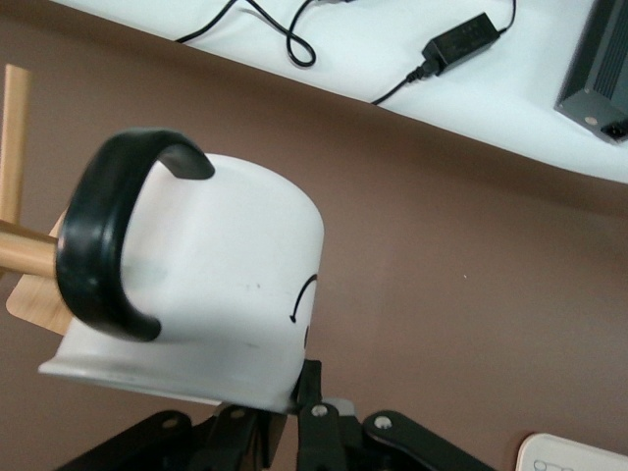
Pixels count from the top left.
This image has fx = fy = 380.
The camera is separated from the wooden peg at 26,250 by 13.0 centimetres.
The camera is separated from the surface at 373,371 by 45.7 centimetres.
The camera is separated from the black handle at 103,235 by 7.8 centimetres.
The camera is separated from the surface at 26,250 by 13.0 centimetres.
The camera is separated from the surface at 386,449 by 10.1 centimetres.
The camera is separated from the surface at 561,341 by 51.3 centimetres.
